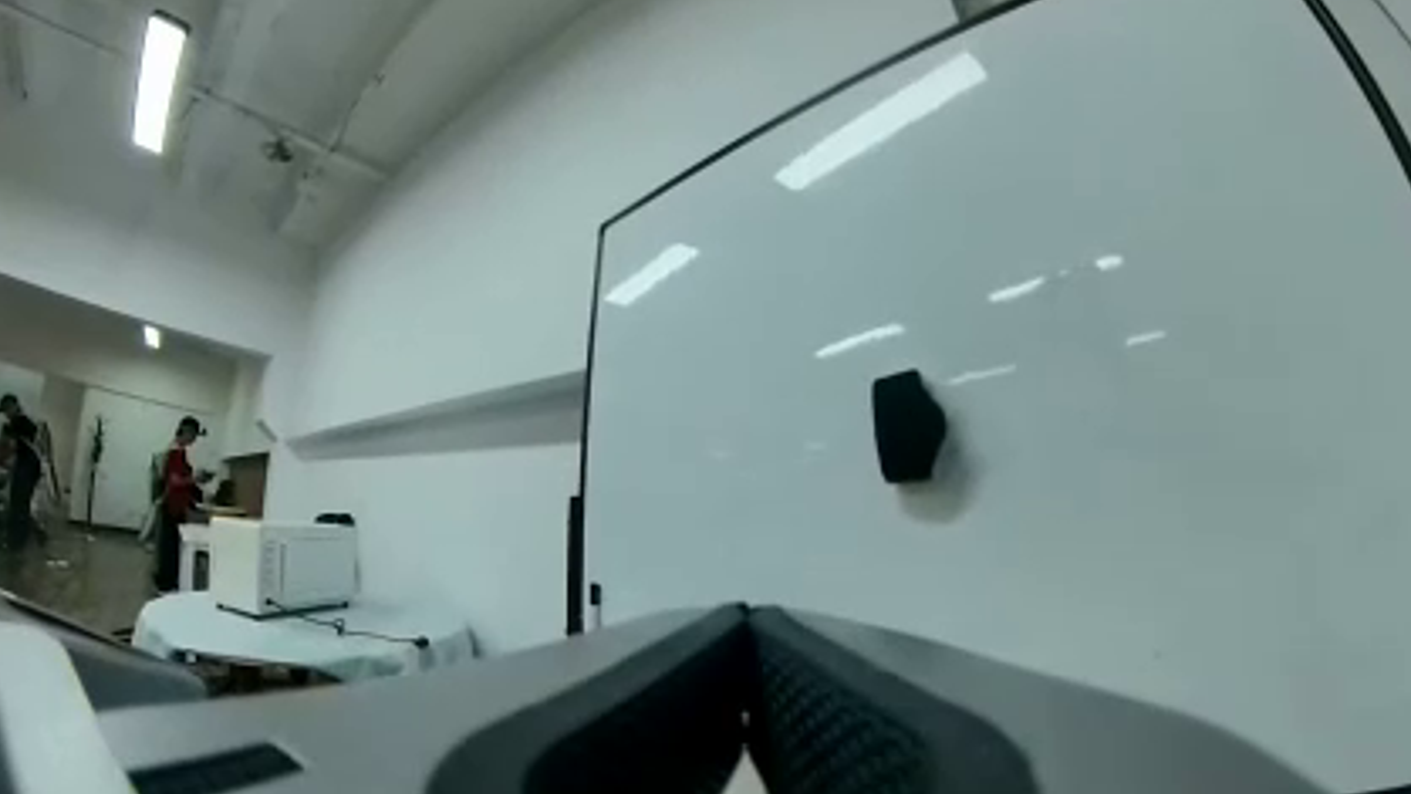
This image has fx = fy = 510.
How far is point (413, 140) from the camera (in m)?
2.550
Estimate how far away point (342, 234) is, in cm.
316.6
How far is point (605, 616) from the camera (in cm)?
79.6
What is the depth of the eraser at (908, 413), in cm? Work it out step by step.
Real size: about 11.1 cm
Edge pixels: (904, 373), (917, 484)
Size in the image = sqrt((917 - 904)^2 + (484 - 373)^2) = 112 px
Depth = focal length * real size / size in the image = 510 * 11.1 / 112 = 50.5 cm
